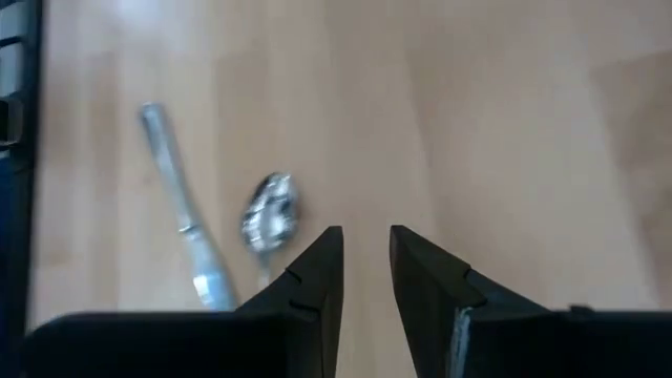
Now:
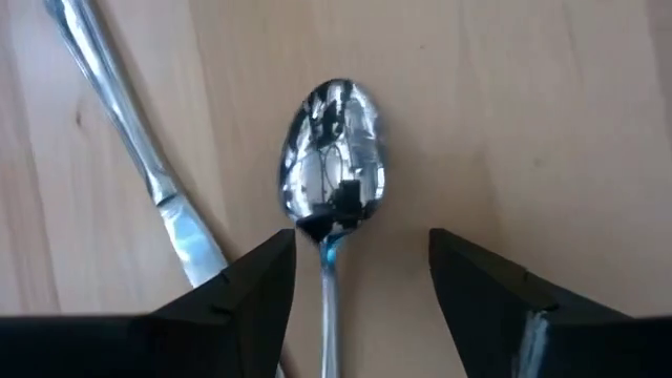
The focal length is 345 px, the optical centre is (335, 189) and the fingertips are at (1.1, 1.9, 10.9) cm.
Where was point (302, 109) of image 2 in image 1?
[261, 185]
